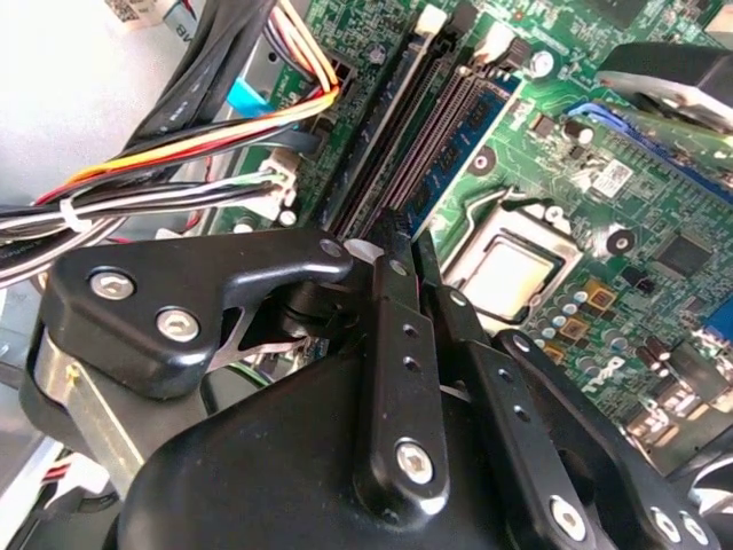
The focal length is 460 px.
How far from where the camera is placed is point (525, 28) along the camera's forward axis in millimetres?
153

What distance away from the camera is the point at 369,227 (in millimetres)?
177

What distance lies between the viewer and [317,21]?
150mm

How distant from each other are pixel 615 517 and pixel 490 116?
0.371ft

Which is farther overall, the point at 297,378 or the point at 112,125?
the point at 112,125

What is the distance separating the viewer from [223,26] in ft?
0.318

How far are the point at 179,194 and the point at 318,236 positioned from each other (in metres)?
0.043

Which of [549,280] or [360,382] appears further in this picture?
[549,280]

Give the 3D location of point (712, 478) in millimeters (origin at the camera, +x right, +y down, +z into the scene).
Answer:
(144, 86, 186)

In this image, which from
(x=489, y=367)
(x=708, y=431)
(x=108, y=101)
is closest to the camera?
(x=489, y=367)

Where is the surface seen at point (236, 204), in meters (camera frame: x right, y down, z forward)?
(-0.041, -0.021, 0.144)

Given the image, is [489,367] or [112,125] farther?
[112,125]

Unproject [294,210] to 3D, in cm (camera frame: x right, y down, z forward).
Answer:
(-2.7, -2.3, 17.4)

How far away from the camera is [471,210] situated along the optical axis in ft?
0.600

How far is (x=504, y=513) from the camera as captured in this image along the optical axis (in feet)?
0.232

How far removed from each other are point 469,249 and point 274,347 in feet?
0.341

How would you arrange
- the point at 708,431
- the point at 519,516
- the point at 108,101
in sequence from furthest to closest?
the point at 708,431 > the point at 108,101 > the point at 519,516

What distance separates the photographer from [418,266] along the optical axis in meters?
0.144

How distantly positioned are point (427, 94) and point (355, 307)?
8.8cm

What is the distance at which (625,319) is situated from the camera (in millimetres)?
216

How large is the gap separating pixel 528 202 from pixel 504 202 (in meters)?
0.010

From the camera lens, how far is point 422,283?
0.444ft
